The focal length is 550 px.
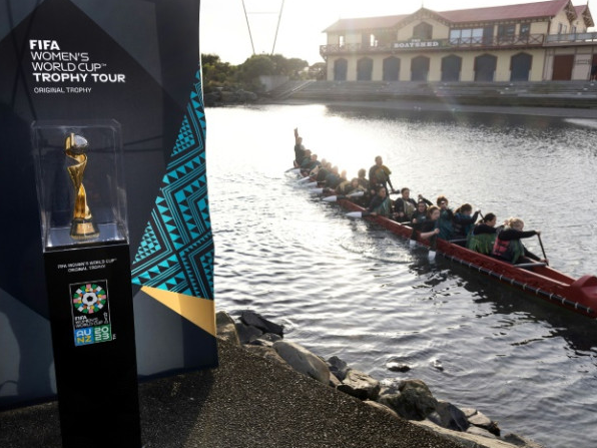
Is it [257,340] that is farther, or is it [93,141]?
[257,340]

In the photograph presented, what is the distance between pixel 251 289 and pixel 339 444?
27.0 ft

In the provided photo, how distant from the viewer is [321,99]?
70419mm

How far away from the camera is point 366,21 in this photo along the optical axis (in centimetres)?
7223

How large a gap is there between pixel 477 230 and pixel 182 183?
9.89 m

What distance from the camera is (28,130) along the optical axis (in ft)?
17.2

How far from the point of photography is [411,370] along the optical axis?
968cm

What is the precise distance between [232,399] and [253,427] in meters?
0.54

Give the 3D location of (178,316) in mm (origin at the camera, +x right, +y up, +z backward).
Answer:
(-1327, -1021, -6096)

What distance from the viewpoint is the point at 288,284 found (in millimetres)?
13513

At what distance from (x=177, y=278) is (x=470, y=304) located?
8.29m

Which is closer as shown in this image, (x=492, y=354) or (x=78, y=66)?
(x=78, y=66)

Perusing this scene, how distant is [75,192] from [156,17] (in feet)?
6.87

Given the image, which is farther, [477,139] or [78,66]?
[477,139]

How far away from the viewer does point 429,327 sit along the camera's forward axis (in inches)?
444

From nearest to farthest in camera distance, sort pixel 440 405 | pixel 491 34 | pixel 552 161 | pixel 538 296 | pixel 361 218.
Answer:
pixel 440 405 < pixel 538 296 < pixel 361 218 < pixel 552 161 < pixel 491 34

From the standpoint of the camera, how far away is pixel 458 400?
8.82 metres

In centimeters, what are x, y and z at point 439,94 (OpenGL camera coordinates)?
(1538, 1413, -6044)

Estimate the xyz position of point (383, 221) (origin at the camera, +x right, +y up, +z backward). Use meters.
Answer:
(2.75, 0.06, -17.96)

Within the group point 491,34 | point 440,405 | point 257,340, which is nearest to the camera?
point 440,405

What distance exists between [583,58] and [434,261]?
5012 centimetres

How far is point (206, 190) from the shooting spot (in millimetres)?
6042

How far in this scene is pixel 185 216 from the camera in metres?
5.99
